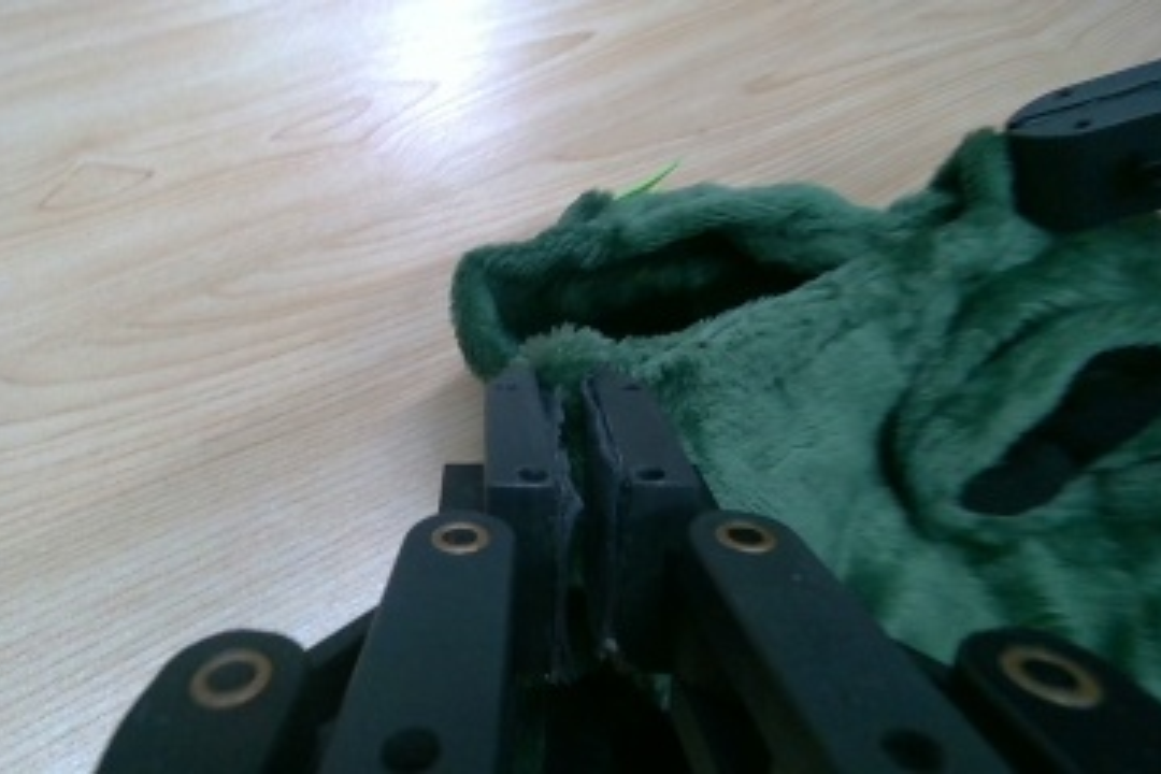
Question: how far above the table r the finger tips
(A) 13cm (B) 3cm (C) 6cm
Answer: (C)

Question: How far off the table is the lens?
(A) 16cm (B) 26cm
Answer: (A)

